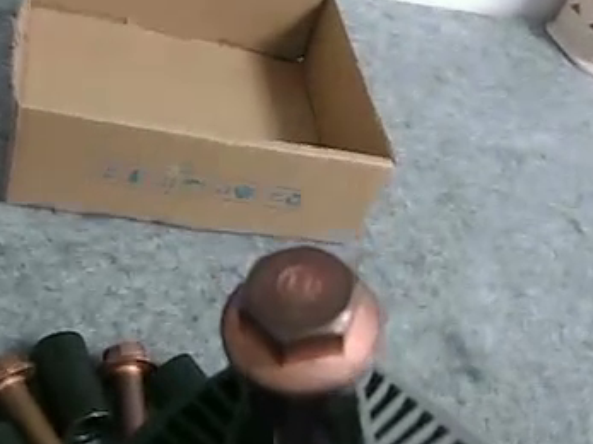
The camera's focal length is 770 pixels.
Measured from the camera, the spot at (204, 361) sits behind the copper bolt located at (299, 330) by two hundred eleven millimetres.
For the spot at (294, 316) versus the spot at (438, 26), the deeper object is the spot at (438, 26).
The z-distance from the camera to the spot at (400, 419) is one hundred eight millimetres.
The spot at (173, 157) has a depth from the camera of three hundred thirty-three millimetres.
